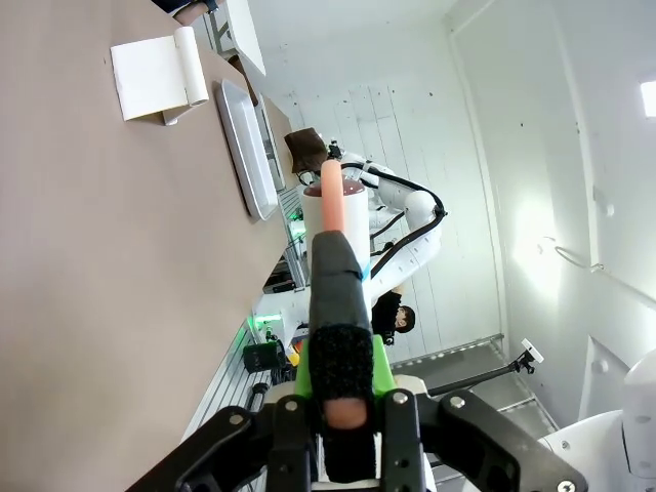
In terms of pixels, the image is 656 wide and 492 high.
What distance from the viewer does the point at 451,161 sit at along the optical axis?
13.433 ft

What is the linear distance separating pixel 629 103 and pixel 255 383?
2.261 meters

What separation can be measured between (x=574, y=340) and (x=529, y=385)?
123.8 cm

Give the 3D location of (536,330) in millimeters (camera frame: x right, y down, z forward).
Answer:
(2060, 668, 3374)

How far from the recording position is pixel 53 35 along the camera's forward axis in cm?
23.3

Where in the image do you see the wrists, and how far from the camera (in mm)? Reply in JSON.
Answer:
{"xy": [344, 413], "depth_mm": 105}

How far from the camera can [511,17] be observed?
229.0 centimetres

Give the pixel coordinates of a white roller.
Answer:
(350, 217)

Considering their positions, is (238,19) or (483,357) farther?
(483,357)

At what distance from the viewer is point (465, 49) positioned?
3.375 metres

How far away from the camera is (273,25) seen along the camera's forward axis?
347.9cm

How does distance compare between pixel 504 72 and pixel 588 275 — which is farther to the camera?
pixel 504 72

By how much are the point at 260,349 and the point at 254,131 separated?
2.125 ft

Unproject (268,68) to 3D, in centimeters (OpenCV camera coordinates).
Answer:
(-80.7, -236.4, 396.8)

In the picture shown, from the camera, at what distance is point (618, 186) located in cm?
176.0

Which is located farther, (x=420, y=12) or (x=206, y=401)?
(x=420, y=12)

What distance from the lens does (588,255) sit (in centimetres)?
225.7

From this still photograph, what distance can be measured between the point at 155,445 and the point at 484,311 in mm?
4750

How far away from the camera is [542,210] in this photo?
9.285ft
